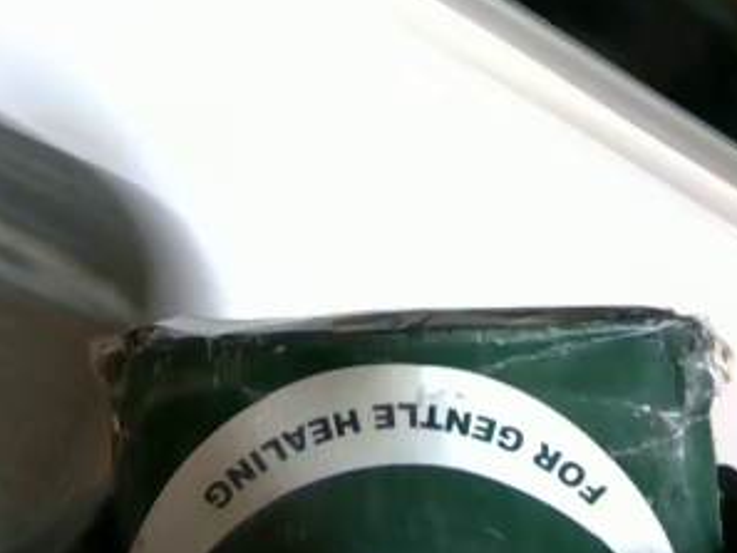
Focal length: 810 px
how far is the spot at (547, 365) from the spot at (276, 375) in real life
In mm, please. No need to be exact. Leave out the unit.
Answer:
26
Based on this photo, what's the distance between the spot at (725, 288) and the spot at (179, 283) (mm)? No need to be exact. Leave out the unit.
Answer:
353
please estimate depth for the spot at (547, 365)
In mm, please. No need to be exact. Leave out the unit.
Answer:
80
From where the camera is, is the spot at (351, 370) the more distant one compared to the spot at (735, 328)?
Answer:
no
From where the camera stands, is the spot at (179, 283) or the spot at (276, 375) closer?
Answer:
spot at (276, 375)
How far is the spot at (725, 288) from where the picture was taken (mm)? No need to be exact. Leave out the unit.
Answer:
526
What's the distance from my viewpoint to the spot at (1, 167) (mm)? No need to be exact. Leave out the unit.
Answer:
445
